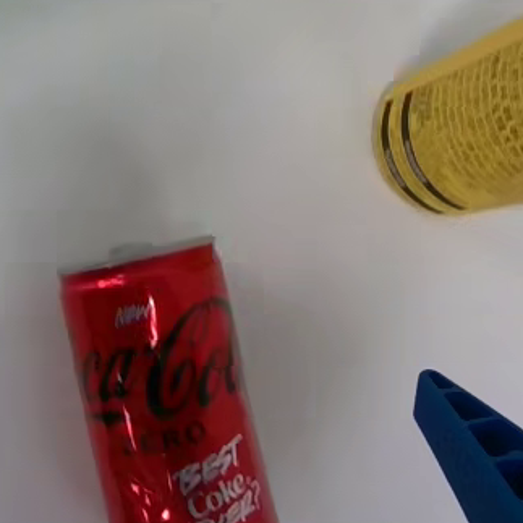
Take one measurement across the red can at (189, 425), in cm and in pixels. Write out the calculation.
Actual size ~ 4.8 cm
Endpoints: (92, 447), (250, 412)
Size in the image = sqrt((250 - 92)**2 + (447 - 412)**2) = 162 px
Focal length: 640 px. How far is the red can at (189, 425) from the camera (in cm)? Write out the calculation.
Depth = focal length * actual size / size in the image = 640 * 4.8 / 162 = 19.0 cm
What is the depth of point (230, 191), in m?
0.245
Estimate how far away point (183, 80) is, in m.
0.245
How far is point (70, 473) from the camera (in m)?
0.216
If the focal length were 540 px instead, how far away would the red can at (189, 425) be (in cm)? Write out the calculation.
Depth = focal length * actual size / size in the image = 540 * 4.8 / 162 = 16.0 cm
